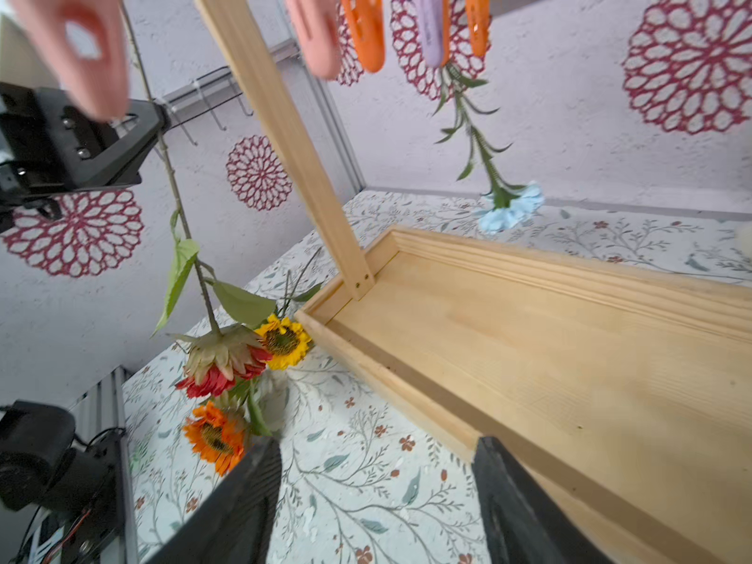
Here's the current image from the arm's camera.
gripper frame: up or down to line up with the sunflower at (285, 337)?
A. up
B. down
B
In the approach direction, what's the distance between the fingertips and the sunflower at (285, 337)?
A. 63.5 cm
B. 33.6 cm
B
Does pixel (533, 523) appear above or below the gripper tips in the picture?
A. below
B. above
A
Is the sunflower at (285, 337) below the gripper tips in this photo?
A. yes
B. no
B
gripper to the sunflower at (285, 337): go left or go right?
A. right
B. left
B
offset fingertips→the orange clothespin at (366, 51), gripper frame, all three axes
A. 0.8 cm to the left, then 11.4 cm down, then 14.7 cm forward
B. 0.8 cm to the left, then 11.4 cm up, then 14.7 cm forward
B
